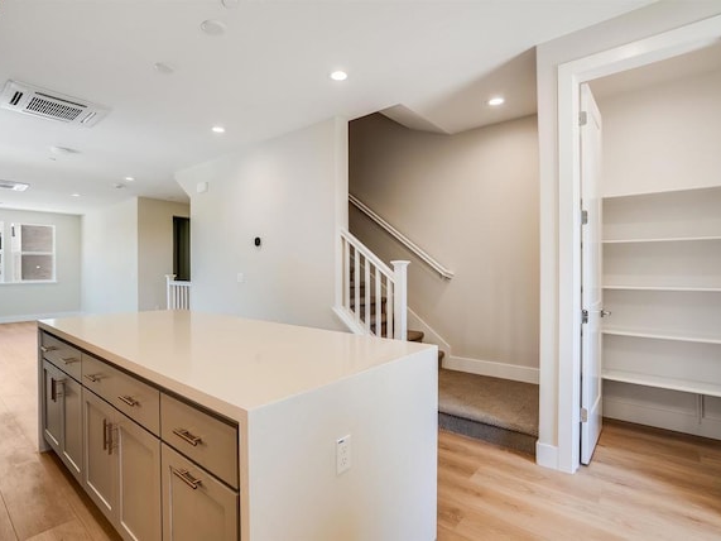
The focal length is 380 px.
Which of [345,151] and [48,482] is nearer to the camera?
[48,482]

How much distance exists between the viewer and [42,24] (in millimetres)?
2057

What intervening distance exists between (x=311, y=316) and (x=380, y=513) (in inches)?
101

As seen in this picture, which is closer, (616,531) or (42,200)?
(616,531)

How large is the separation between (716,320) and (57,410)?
14.0 ft

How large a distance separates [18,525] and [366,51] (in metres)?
3.16

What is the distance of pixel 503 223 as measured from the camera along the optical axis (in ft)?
12.3

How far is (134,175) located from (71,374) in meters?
4.41

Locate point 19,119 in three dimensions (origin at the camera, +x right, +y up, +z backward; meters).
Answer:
(-3.09, 1.37, -3.34)

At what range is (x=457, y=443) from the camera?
2693 mm

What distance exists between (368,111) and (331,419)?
117 inches

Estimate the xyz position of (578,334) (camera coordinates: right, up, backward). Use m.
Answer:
(1.28, -0.38, -2.28)

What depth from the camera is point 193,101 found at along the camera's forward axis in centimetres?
313

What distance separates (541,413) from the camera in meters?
2.40

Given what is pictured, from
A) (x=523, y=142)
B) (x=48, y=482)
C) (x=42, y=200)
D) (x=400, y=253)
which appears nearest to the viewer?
(x=48, y=482)

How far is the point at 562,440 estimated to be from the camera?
7.53 ft

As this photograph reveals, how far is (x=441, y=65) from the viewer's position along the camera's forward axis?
2625mm

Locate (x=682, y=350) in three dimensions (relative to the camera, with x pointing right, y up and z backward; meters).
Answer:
(2.29, -0.57, -2.79)

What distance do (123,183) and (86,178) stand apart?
511 mm

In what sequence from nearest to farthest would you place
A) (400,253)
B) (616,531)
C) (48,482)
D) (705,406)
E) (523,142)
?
(616,531) < (48,482) < (705,406) < (523,142) < (400,253)

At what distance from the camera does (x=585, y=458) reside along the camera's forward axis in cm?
236

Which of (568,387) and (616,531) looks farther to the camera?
(568,387)

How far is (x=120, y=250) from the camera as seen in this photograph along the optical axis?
7.66 meters
